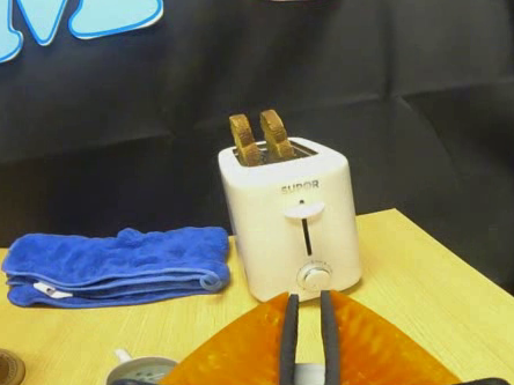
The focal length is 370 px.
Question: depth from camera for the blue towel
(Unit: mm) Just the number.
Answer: 381

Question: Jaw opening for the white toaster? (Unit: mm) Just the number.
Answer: 117

